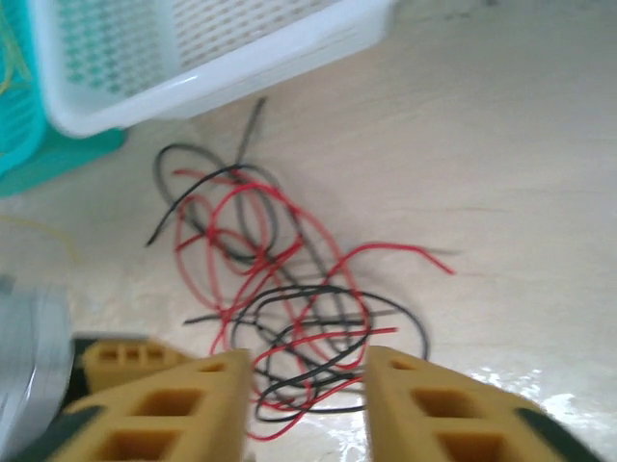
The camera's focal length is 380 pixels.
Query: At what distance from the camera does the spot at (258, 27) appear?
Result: About 31.4 cm
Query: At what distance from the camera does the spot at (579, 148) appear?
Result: About 23.2 cm
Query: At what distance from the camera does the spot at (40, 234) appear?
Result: About 42.8 cm
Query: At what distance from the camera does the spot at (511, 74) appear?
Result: About 24.7 cm
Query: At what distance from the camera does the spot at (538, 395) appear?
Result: About 23.8 cm
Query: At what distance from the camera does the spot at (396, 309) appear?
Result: About 27.4 cm
